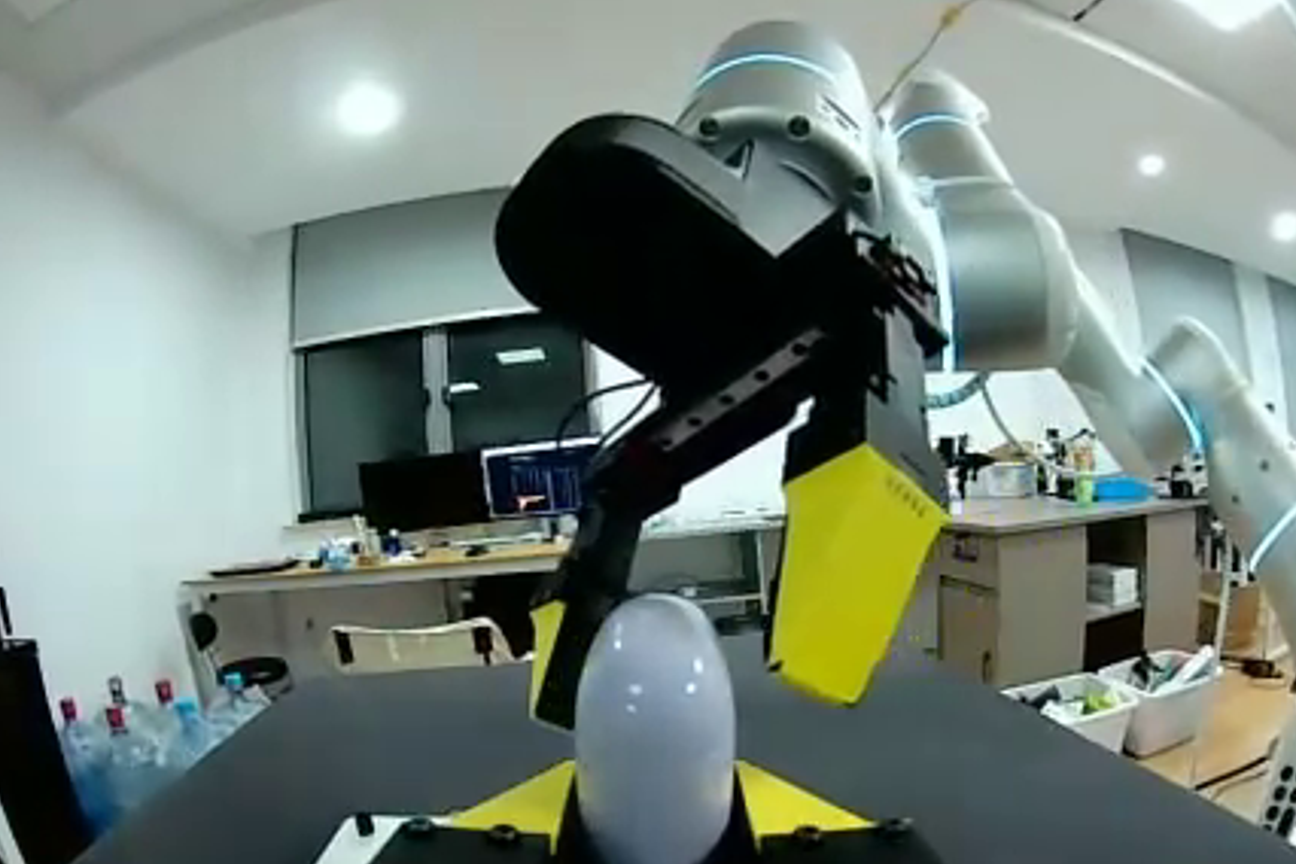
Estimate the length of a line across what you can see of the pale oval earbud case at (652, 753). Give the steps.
Real size ≈ 2.5 cm
Edges: (575, 749), (733, 758)
Apparent size = √((733 − 575)² + (758 − 749)²) = 158 px
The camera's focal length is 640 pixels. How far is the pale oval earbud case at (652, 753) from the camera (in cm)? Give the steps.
Distance from the camera = focal length × real size / apparent size = 640 × 2.5 / 158 = 10.1 cm
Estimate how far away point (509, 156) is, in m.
2.50
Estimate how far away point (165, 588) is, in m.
2.05
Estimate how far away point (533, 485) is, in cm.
268.0
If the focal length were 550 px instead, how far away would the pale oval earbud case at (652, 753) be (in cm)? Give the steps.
Distance from the camera = focal length × real size / apparent size = 550 × 2.5 / 158 = 8.7 cm
